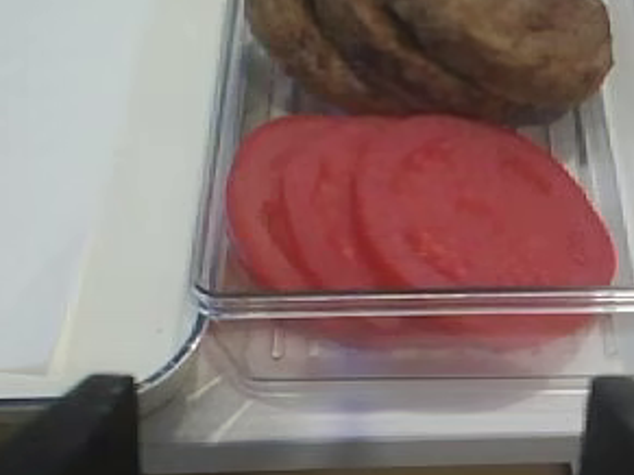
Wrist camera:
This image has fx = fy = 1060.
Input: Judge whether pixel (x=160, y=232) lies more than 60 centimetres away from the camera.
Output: no
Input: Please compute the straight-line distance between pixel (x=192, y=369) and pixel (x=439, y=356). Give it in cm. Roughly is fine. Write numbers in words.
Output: seven centimetres
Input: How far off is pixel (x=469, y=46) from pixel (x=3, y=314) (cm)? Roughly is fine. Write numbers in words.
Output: seventeen centimetres
